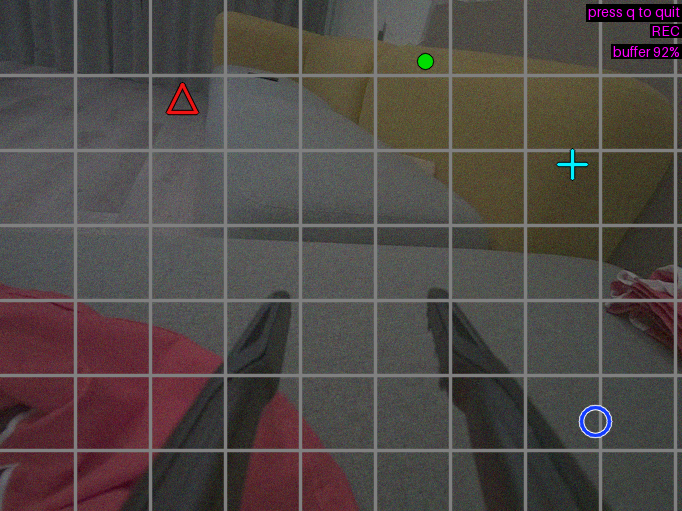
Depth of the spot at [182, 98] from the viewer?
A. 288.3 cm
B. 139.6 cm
A
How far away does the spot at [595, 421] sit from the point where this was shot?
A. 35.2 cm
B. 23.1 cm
B
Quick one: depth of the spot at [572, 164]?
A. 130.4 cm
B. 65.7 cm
B
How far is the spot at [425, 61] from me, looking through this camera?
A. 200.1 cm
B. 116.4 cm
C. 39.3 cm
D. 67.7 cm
B
